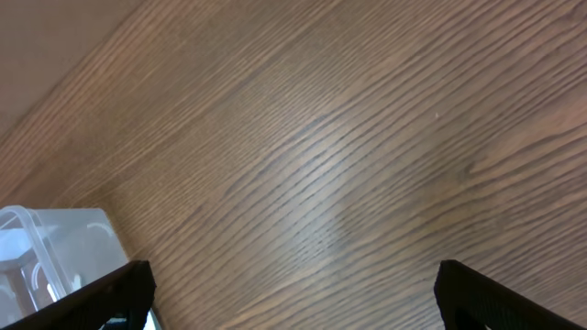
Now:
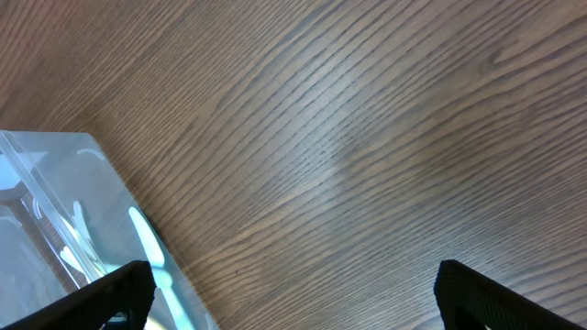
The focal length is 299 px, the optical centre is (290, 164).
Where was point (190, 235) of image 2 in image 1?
[187, 314]
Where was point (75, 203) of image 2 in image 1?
[76, 276]
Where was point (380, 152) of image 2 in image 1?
[373, 245]
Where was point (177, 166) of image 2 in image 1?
[182, 245]
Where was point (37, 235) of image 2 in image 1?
[28, 307]
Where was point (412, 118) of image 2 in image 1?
[401, 216]
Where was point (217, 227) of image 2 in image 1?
[215, 309]
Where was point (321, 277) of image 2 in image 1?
out of view
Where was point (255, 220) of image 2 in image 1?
[253, 304]
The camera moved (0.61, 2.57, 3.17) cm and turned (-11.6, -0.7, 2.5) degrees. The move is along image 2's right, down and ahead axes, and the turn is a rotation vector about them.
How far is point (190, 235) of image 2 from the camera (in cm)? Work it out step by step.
Same point in image 1: (187, 314)
Lens distortion: small
Corrected for the turn = (187, 314) rotated by (11.6, 0.7, -2.5) degrees = (204, 248)
Disparity in x = 204 - 190 = 14 px
Pixels from centre = 204 - 290 = -86 px
Depth = (focal length × move right - pixels from centre × move ahead) / disparity = (299 × 0.61 - (-86) × 3.17) / 14 = (182.39 - (-272.62)) / 14 = 455.01 / 14 = 32.5 cm
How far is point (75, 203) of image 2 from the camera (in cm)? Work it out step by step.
Same point in image 1: (76, 276)
Lens distortion: small
Corrected for the turn = (76, 276) rotated by (11.6, 0.7, -2.5) degrees = (96, 219)
Disparity in x = 96 - 75 = 21 px
Pixels from centre = 96 - 290 = -194 px
Depth = (focal length × move right - pixels from centre × move ahead) / disparity = (299 × 0.61 - (-194) × 3.17) / 21 = (182.39 - (-614.98)) / 21 = 797.37 / 21 = 38.0 cm
